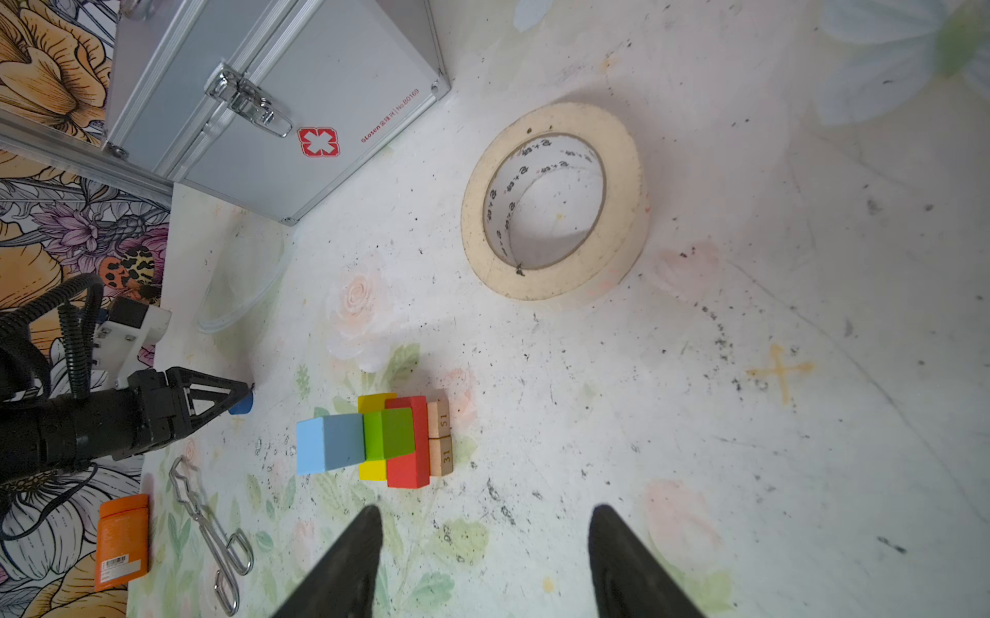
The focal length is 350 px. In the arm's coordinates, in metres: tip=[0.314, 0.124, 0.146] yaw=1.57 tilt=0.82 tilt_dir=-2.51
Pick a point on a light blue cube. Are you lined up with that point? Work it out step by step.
Light blue cube: at (328, 436)
Where the gripper would land if lowered vertically: (604, 448)
Error right in the picture ≈ -0.141 m
Error up in the picture ≈ 0.009 m
Picture right, in the arm's axes = (cos(yaw), sin(yaw)) = (cos(1.57), sin(1.57)) = (0.001, 1.000)
Picture up, in the arm's axes = (-sin(yaw), cos(yaw)) = (-1.000, 0.001)
Move = error right × picture right + error up × picture up = -0.141 × (0.001, 1.000) + 0.009 × (-1.000, 0.001) = (-0.009, -0.141) m
Target = tip + move = (0.314, 0.124) + (-0.009, -0.141) = (0.305, -0.017) m
Distance to move = √((-0.009)² + (-0.141)²) = 0.141 m
Lined up (within 0.02 m)? 0.141 ≥ 0.02, so no
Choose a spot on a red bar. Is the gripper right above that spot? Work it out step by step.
Red bar: at (407, 468)
Where the gripper would land if lowered vertically: (604, 448)
Error right in the picture ≈ -0.130 m
Error up in the picture ≈ -0.018 m
Picture right, in the arm's axes = (cos(yaw), sin(yaw)) = (cos(1.57), sin(1.57)) = (0.001, 1.000)
Picture up, in the arm's axes = (-sin(yaw), cos(yaw)) = (-1.000, 0.001)
Move = error right × picture right + error up × picture up = -0.130 × (0.001, 1.000) + (-0.018) × (-1.000, 0.001) = (0.018, -0.130) m
Target = tip + move = (0.314, 0.124) + (0.018, -0.130) = (0.332, -0.006) m
Distance to move = √(0.018² + (-0.130)²) = 0.131 m
Lined up (within 0.02 m)? 0.131 ≥ 0.02, so no
